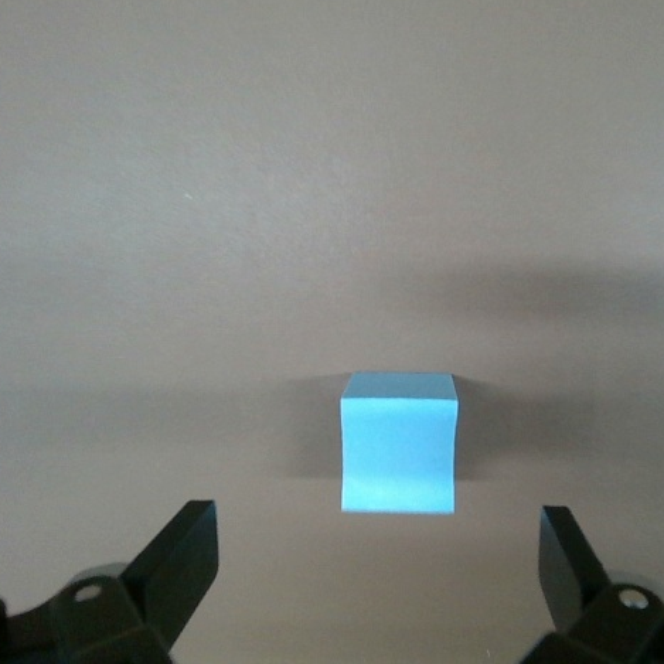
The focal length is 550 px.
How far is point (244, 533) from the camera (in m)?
0.341
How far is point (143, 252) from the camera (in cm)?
31.6
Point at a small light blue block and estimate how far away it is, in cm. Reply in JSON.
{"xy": [399, 441], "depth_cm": 27.4}
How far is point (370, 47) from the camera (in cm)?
30.2
